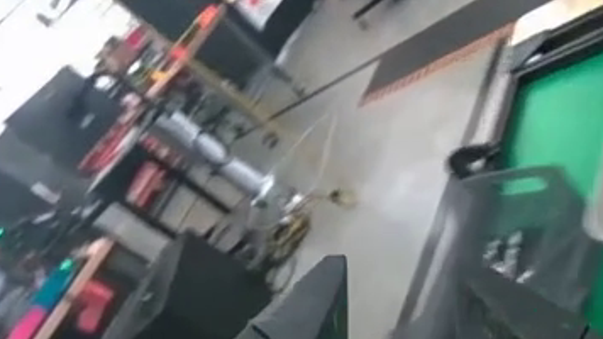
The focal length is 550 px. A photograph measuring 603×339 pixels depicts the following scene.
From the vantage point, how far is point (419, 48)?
11.094ft

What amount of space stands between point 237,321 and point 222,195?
1.69m

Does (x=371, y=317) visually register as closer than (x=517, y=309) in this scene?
No

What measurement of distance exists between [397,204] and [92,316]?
1.77 metres

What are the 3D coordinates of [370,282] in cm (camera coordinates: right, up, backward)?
(28.7, -46.8, -225.4)

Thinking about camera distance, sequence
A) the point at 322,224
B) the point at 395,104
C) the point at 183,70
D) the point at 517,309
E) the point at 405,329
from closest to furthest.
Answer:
the point at 517,309 → the point at 405,329 → the point at 322,224 → the point at 395,104 → the point at 183,70

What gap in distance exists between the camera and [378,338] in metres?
1.99

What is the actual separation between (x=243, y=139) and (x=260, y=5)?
164.1 cm

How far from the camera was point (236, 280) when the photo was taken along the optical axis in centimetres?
275.3

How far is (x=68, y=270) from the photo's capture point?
2811 mm

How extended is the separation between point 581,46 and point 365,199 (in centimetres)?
212.2

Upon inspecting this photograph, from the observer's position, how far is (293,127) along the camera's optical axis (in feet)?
14.26

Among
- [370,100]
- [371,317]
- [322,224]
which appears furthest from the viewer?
[370,100]

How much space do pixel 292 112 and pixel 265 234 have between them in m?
1.54

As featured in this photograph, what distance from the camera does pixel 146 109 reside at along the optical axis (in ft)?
11.46

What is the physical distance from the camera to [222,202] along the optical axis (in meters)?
4.03

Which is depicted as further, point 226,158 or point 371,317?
point 226,158

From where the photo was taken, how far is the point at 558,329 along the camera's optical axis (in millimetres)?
70

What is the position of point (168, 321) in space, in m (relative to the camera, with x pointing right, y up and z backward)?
(-0.544, -0.627, -2.304)

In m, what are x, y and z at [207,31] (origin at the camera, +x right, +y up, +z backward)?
(-0.693, 1.031, -4.218)

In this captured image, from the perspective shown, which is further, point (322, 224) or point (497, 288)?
point (322, 224)

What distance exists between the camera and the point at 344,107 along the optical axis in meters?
3.78

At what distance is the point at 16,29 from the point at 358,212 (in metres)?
3.25
